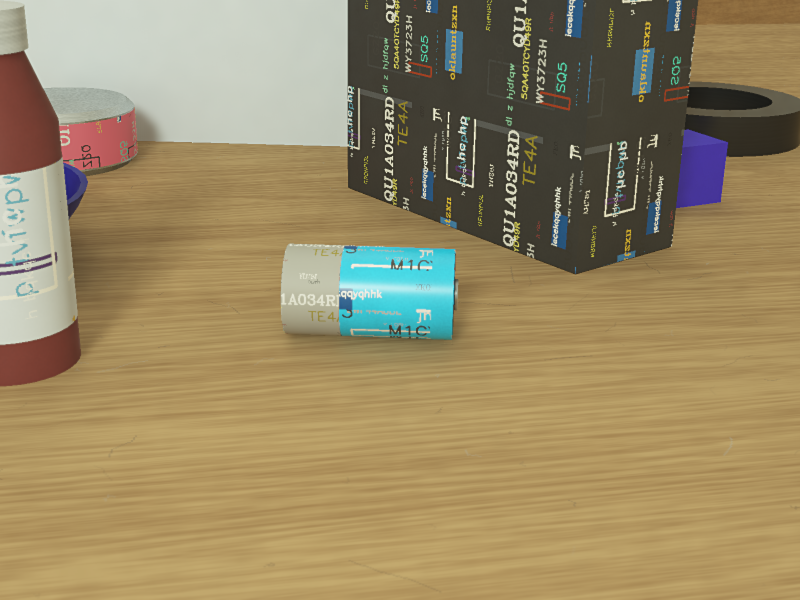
Pixel (158, 315) and the battery located at (369, 291) sit about 8.9cm from each other.
Of pixel (488, 255) and the battery located at (369, 291), the camera is farther from pixel (488, 255).
Along the optical axis, pixel (693, 102) is offset behind pixel (158, 315) by 33.1cm.
Measured from the camera, the closer of pixel (588, 295) and pixel (9, 245) is pixel (9, 245).
Pixel (73, 185) appears at a camera distance of 49.3cm.
Pixel (240, 361) has a depth from the camera of 39.2cm.
The actual distance between pixel (240, 361) and pixel (588, 295) is close to 14.9cm.
